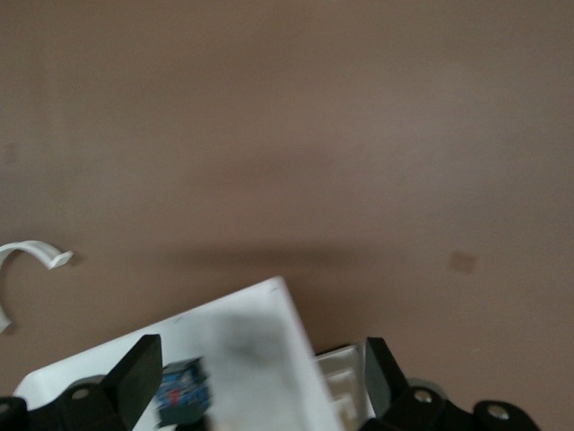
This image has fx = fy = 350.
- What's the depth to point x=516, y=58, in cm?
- ~41.9 centimetres
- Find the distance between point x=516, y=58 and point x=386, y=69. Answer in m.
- ~0.154 metres
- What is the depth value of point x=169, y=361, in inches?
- ~11.4 inches
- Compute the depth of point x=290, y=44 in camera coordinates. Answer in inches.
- ~18.3 inches
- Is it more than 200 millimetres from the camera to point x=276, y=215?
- yes
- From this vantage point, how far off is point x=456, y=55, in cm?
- ~43.0 centimetres
